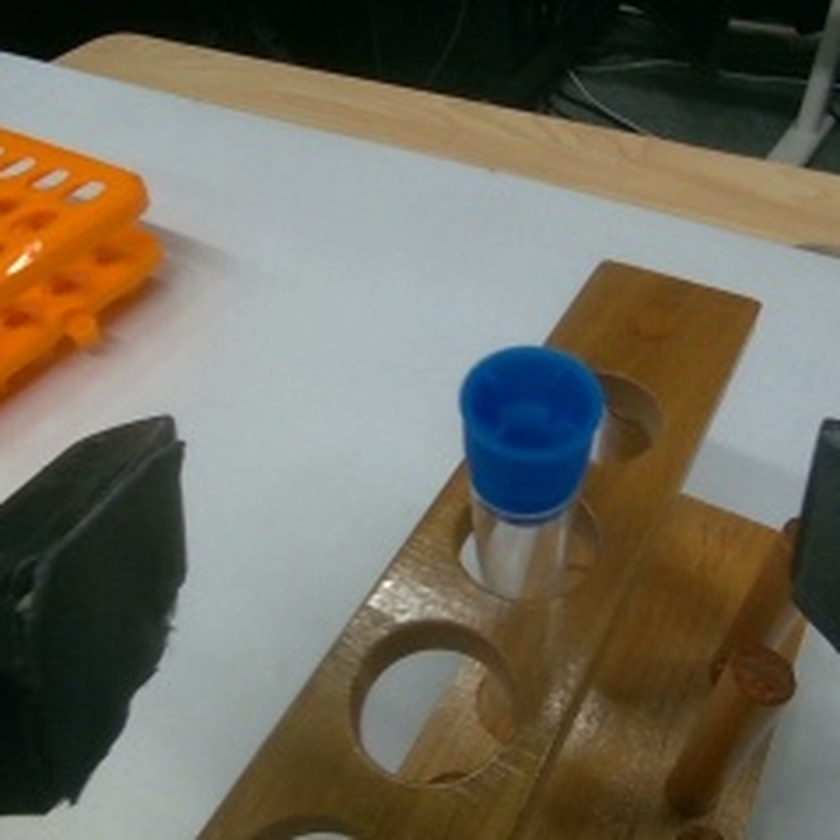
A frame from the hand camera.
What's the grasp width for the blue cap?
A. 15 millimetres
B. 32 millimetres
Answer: A. 15 millimetres
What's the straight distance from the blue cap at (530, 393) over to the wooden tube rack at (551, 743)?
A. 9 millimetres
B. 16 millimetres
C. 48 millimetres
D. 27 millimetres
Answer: C. 48 millimetres
